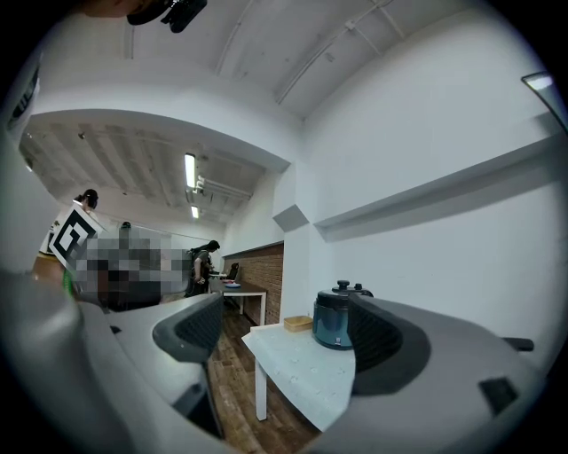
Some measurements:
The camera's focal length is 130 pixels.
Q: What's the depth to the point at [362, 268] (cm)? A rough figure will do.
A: 80cm.
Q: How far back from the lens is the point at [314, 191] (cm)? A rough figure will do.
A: 115cm.
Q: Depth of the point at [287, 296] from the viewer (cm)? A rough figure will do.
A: 112cm.
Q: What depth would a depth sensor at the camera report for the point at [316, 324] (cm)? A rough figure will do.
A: 49cm.
